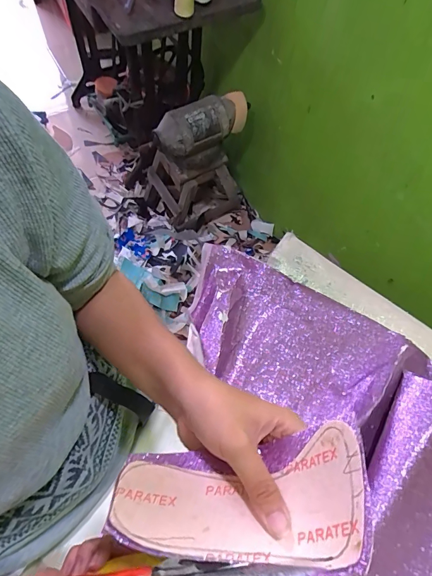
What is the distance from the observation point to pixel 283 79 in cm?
115.2

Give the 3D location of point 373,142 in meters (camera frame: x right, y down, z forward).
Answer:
(0.511, -0.471, 1.193)

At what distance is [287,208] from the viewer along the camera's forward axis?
1.681 meters

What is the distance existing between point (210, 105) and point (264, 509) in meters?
1.084

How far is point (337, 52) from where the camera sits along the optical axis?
94.4 cm

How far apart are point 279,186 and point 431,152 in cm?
63.4

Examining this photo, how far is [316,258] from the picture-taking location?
62.8cm

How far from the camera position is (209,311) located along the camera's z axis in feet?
1.821

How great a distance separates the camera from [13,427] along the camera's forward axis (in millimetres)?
255

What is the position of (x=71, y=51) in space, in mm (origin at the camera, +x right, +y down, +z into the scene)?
(-863, -1411, 2233)

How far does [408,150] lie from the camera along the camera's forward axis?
1139 millimetres

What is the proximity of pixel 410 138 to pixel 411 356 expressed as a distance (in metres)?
0.833

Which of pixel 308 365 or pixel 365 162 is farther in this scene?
pixel 365 162

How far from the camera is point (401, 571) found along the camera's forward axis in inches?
16.65

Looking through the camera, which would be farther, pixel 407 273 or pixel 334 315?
pixel 407 273

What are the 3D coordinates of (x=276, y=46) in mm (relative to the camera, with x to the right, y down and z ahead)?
(175, -694, 1067)

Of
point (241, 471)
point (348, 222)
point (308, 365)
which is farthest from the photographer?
point (348, 222)

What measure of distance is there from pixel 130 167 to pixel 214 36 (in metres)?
0.631

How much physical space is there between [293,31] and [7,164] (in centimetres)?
102.7

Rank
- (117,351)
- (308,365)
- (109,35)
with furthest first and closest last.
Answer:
(109,35) → (308,365) → (117,351)

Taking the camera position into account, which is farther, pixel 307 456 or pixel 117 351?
pixel 117 351

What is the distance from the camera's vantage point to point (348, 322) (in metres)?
0.577

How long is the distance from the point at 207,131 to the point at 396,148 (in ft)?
1.999
